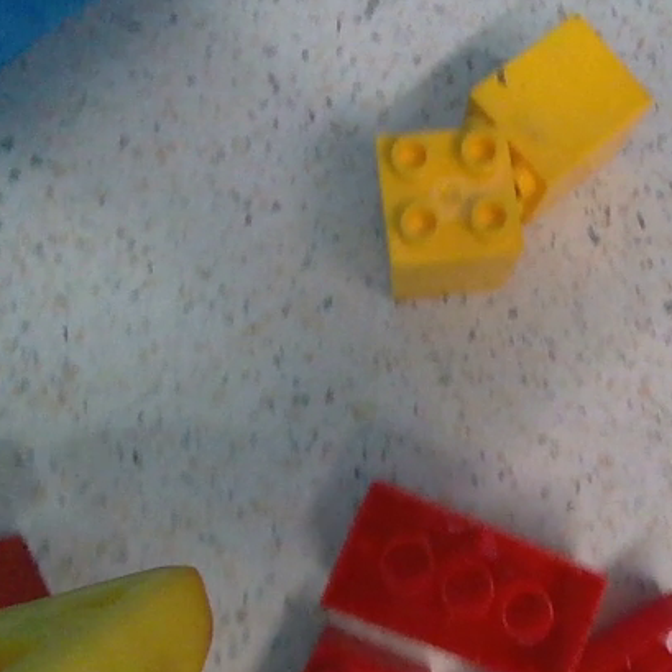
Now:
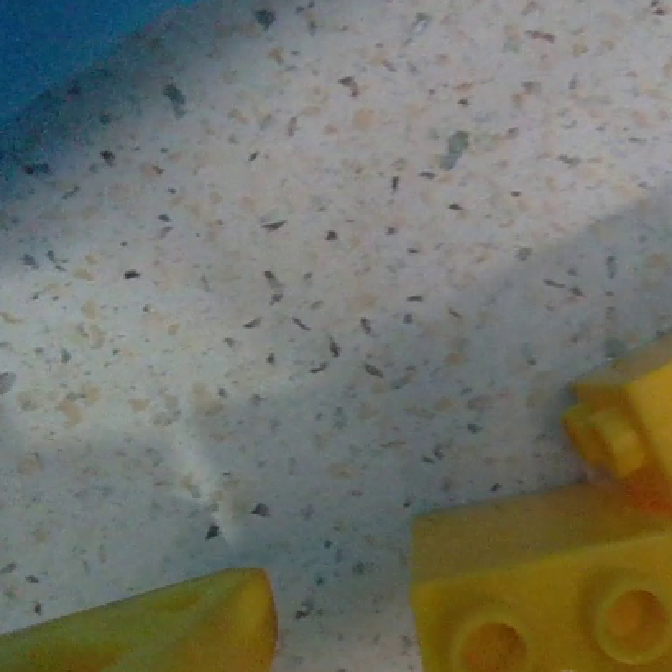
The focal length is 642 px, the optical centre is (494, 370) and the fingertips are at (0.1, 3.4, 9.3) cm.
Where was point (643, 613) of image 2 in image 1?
[484, 149]
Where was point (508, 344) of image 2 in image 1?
[413, 108]
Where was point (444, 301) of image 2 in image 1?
[373, 87]
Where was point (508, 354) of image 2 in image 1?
[414, 117]
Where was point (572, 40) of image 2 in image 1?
out of view
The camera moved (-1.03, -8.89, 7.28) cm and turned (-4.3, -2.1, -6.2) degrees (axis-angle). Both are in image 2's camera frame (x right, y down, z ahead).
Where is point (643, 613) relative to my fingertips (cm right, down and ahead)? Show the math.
Match in image 1: (484, 149)
Lens distortion: small
With the camera's turn undone = (484, 149) rotated by (4.3, 2.1, 6.2) degrees = (535, 95)
Disparity in y = 95 - 613 = -518 px
Pixels from centre = 95 - 370 = -275 px
Depth = (focal length * move down - pixels from centre * move ahead) / disparity = (642 * (-8.89) - (-275) * 7.28) / (-518) = (-5707.38 - (-2002)) / (-518) = -3705.38 / (-518) = 7.2 cm
Right of the camera = (x - centre x) * depth / focal length = (643 - 494) * 7.2 / 642 = 1.7 cm
Down from the camera = (y - centre y) * depth / focal length = (613 - 370) * 7.2 / 642 = 2.7 cm
From the fingertips = (right, down, depth) - fingertips = (1.7, 2.7, 7.2) - (0.1, 3.4, 9.3) = (1.6, -0.7, -2.1) cm
Would closing now pinch that exact spot? maybe
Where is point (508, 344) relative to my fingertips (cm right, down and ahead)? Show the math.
Match in image 1: (413, 108)
Lens distortion: small
With the camera's turn undone = (413, 108) rotated by (4.3, 2.1, 6.2) degrees = (467, 45)
Disparity in y = 45 - 344 = -299 px
Pixels from centre = 45 - 370 = -325 px
Depth = (focal length * move down - pixels from centre * move ahead) / disparity = (642 * (-8.89) - (-325) * 7.28) / (-299) = (-5707.38 - (-2366)) / (-299) = -3341.38 / (-299) = 11.2 cm
Right of the camera = (x - centre x) * depth / focal length = (508 - 494) * 11.2 / 642 = 0.2 cm
Down from the camera = (y - centre y) * depth / focal length = (344 - 370) * 11.2 / 642 = -0.5 cm
From the fingertips = (right, down, depth) - fingertips = (0.2, -0.5, 11.2) - (0.1, 3.4, 9.3) = (0.1, -3.9, 1.9) cm
Would closing now pinch that exact spot? no
